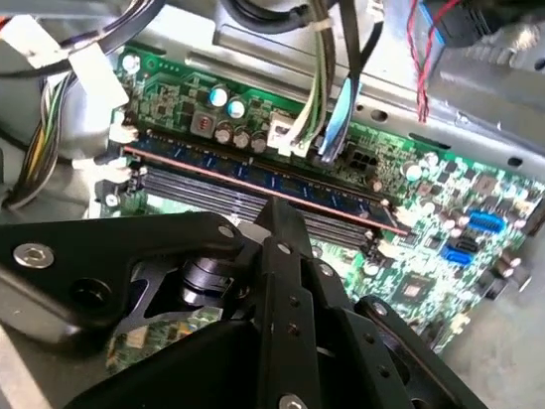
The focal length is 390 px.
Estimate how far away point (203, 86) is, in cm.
18.9
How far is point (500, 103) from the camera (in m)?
0.144
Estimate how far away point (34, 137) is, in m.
0.198
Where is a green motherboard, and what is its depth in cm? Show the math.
Location: (468, 212)
Edges: (124, 51), (512, 279)
Apparent size = √((512 - 124)² + (279 - 51)²) = 450 px
True size ≈ 25.0 cm
Distance from the camera = focal length × true size / apparent size = 390 × 25.0 / 450 = 21.7 cm
